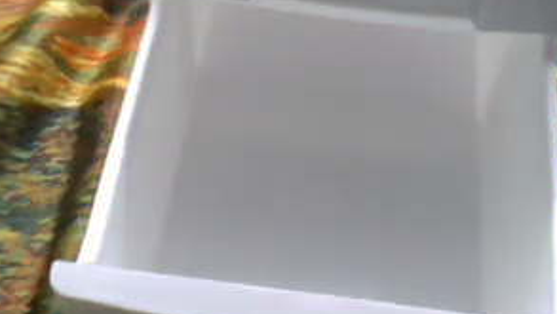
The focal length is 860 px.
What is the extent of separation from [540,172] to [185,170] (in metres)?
0.17

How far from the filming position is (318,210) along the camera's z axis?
1.294ft

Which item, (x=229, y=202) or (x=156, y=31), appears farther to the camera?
(x=229, y=202)

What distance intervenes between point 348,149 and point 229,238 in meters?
0.07

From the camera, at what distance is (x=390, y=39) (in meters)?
0.45

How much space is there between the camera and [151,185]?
0.35m

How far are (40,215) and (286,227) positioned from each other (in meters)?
0.11

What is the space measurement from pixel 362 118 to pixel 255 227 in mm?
80

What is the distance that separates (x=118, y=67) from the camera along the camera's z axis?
1.421ft

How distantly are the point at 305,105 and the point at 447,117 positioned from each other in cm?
7.1

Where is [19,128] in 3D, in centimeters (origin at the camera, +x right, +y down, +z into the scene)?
(-12.1, -1.3, 40.9)

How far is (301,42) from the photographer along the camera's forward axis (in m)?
0.45

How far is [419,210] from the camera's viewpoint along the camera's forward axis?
397 millimetres

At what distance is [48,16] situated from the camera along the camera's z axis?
1.422 ft

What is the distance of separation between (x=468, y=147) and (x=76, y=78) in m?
0.20

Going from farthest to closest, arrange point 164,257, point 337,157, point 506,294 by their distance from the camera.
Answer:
point 337,157, point 164,257, point 506,294

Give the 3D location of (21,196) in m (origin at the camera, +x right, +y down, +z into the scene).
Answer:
(-0.115, 0.018, 0.391)

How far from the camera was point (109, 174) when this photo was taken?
30.0 centimetres

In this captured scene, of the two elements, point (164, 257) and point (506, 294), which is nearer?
point (506, 294)

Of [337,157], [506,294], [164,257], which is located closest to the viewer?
[506,294]

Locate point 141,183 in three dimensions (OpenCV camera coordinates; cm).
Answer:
(-5.4, 1.1, 33.8)

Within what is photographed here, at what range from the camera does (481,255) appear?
0.38 m

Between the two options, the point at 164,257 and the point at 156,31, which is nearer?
the point at 156,31
